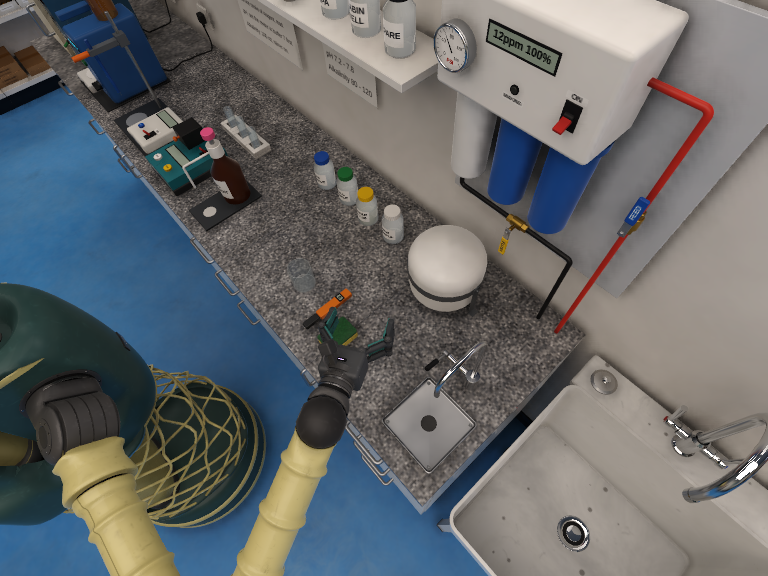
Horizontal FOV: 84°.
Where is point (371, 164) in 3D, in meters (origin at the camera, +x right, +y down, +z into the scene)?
(-0.044, -0.440, 1.525)

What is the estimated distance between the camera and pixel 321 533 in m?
1.741

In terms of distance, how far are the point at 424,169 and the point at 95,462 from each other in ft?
3.537

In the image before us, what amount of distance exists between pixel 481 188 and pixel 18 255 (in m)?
2.834

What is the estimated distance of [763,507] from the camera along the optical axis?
0.973m

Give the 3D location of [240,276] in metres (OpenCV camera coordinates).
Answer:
(-0.441, -0.035, 1.316)

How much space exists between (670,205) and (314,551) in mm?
1722

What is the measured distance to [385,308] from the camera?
1235 millimetres

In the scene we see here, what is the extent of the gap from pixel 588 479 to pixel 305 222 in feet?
3.907

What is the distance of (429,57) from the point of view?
899 millimetres

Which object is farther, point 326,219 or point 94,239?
point 94,239

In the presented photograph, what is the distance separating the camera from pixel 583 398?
1139 millimetres

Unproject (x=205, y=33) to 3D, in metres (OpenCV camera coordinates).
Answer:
(-0.829, -1.182, 1.990)

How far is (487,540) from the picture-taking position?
4.039ft

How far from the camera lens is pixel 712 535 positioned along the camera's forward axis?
105.5 cm

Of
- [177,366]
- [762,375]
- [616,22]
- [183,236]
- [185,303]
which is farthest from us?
[183,236]

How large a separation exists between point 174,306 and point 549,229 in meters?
2.081

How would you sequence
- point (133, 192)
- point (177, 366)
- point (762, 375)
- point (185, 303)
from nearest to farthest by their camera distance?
1. point (762, 375)
2. point (177, 366)
3. point (185, 303)
4. point (133, 192)

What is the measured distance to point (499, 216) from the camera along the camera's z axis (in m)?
1.148

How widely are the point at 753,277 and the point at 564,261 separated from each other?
383mm

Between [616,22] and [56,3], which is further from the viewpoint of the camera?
[56,3]

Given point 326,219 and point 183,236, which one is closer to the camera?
point 326,219

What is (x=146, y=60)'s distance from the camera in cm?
173.6
